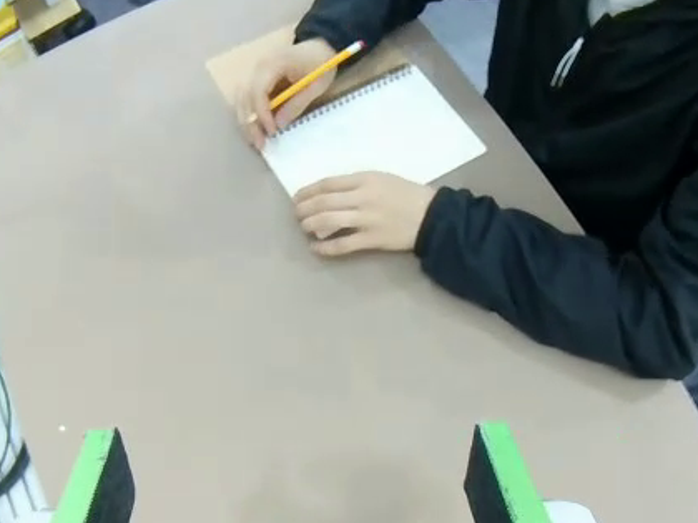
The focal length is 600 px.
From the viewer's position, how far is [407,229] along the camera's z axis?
55.2 centimetres

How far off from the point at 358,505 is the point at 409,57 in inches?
19.67

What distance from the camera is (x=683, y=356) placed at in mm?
478

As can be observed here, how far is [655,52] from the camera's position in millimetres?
457

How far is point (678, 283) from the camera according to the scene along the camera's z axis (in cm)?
46.2

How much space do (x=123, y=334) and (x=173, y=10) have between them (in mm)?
442

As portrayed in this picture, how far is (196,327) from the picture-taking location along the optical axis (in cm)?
55.3

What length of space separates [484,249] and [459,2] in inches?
66.81

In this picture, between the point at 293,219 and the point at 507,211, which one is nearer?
the point at 507,211

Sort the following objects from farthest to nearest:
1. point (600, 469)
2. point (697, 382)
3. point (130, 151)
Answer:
1. point (697, 382)
2. point (130, 151)
3. point (600, 469)

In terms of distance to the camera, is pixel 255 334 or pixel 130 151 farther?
pixel 130 151

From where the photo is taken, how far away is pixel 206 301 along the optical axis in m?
0.564

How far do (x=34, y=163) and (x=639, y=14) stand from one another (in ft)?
2.144

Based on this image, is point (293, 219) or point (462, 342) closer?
point (462, 342)

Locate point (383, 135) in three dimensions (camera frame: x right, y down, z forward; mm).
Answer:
(36, -136, 639)

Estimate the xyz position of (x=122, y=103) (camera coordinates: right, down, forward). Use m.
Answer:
(-0.268, -0.190, 0.667)

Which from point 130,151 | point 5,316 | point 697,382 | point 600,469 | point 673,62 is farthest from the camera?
point 697,382

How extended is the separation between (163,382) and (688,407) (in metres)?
0.506

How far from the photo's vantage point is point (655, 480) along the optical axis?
1.597 ft

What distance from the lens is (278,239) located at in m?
0.589

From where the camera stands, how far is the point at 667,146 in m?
0.493

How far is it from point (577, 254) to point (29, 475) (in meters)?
0.657

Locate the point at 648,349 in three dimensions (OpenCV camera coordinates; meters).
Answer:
(0.264, 0.075, 0.482)
